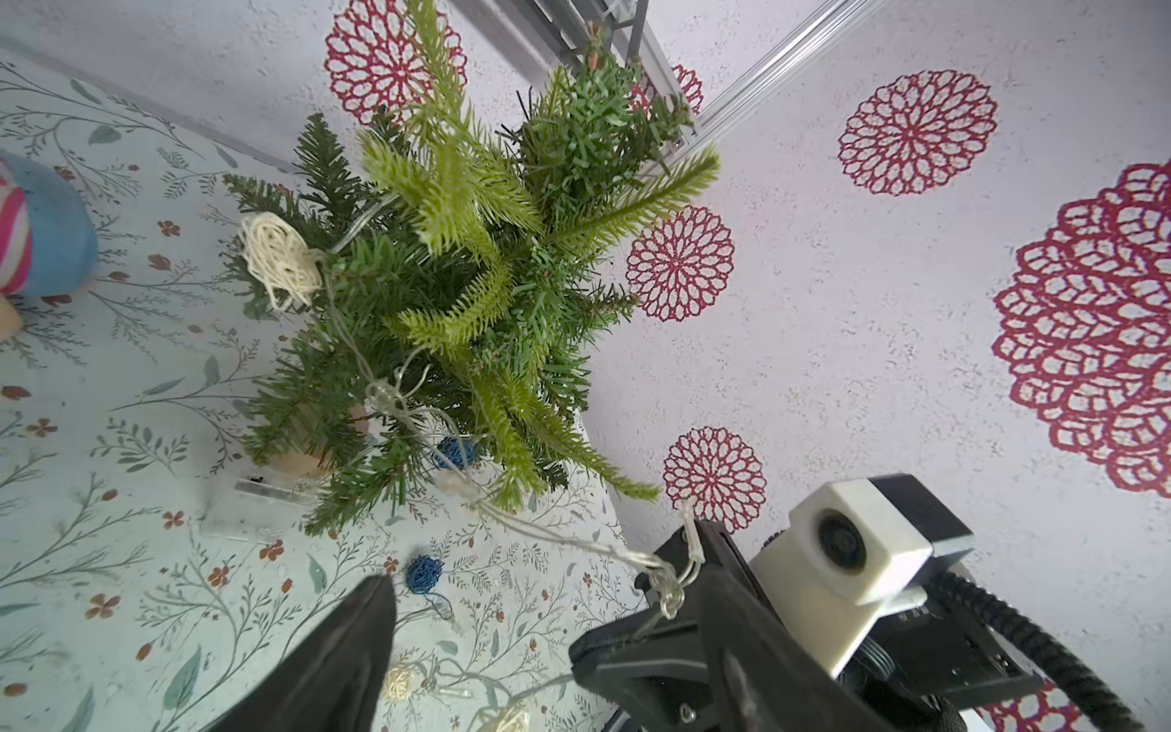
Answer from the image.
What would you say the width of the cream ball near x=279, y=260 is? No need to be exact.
approx. 3 cm

